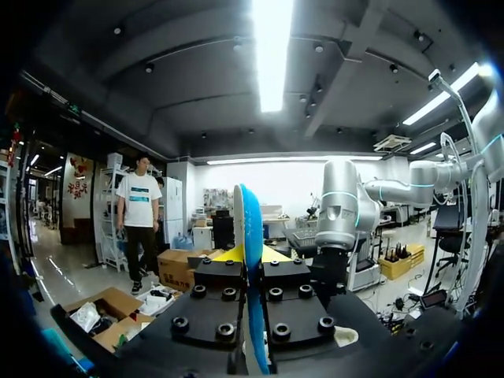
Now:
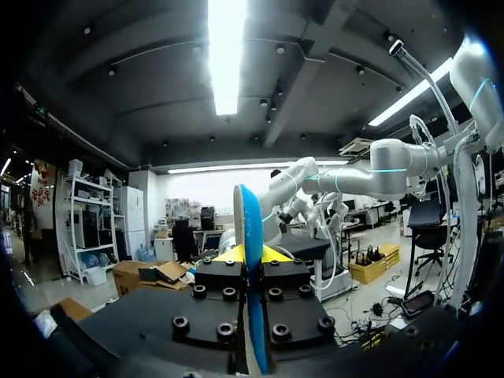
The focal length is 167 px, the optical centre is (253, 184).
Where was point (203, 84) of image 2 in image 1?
[243, 80]
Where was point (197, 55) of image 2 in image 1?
[237, 52]
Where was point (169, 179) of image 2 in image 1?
[208, 170]
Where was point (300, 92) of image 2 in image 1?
[338, 90]
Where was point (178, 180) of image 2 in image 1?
[217, 171]
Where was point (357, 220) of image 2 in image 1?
[389, 217]
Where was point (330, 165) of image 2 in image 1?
[365, 160]
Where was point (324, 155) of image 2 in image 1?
[359, 150]
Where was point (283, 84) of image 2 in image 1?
[323, 82]
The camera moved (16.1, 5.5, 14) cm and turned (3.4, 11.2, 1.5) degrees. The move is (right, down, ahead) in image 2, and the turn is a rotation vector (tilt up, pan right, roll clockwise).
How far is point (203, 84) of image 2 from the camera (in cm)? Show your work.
In image 1: (243, 80)
Lens distortion: too large to triangulate
Depth by eye ≈ 254.9 cm
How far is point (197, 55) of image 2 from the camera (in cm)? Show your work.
In image 1: (237, 52)
Lens distortion: too large to triangulate
Depth by eye ≈ 186.9 cm
